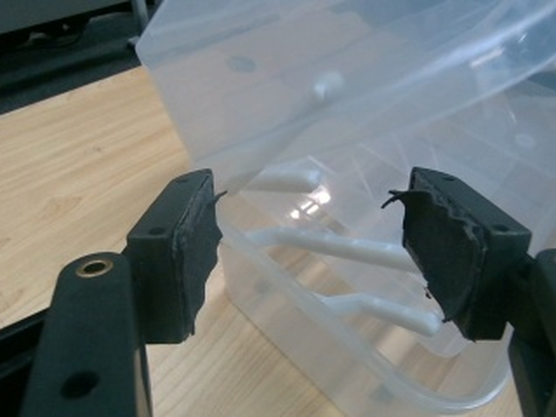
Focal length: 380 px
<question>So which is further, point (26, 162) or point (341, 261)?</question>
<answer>point (26, 162)</answer>
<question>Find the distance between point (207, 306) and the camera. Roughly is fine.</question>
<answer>The depth is 30 cm.</answer>
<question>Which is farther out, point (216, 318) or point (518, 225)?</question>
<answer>Farther: point (216, 318)</answer>
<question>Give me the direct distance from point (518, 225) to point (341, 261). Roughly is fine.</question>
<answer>Looks like 25 cm.</answer>
